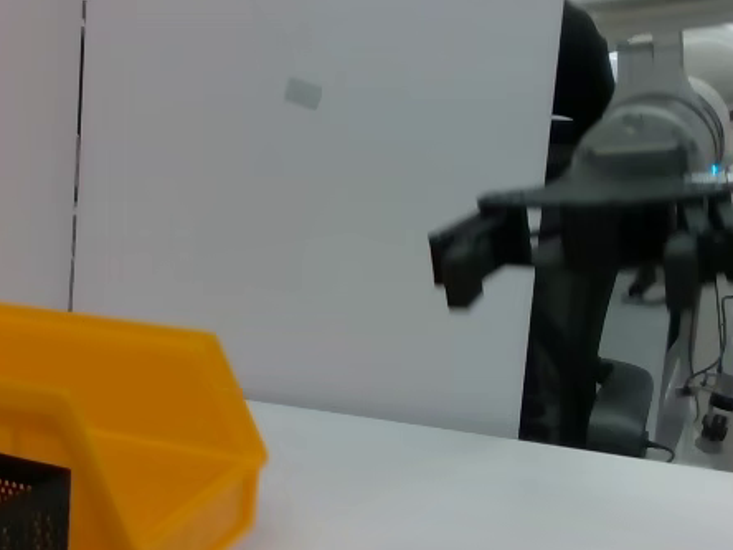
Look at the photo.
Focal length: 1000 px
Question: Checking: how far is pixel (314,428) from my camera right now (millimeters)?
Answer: 787 mm

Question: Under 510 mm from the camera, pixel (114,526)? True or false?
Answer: true

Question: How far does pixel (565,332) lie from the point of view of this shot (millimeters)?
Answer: 1527 mm

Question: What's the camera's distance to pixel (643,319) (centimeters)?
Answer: 247.2 cm

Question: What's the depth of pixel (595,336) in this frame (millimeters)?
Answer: 1483 mm

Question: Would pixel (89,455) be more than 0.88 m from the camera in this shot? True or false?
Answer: false

